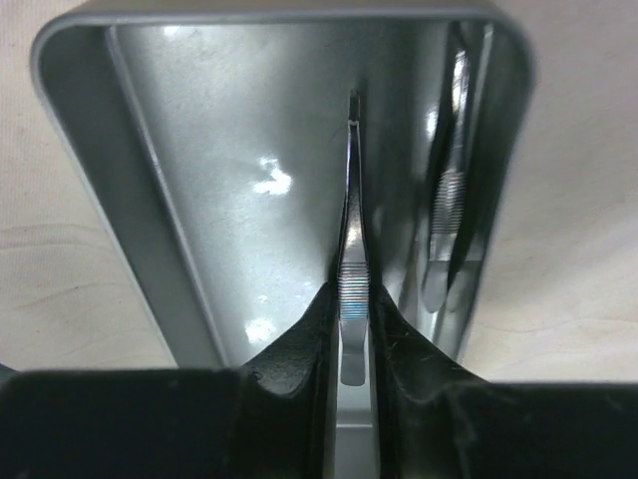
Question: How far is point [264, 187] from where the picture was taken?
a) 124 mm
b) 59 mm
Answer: a

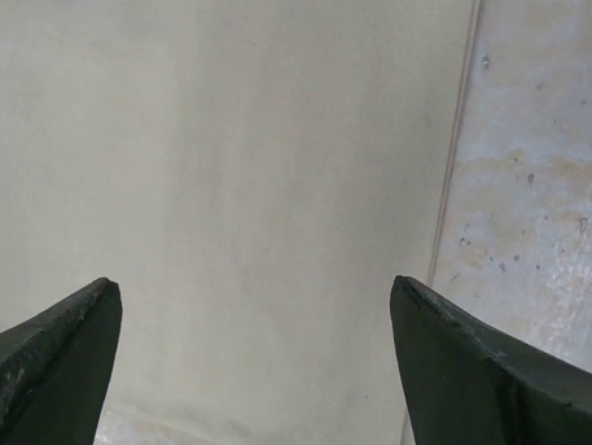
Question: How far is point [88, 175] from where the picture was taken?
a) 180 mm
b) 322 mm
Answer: b

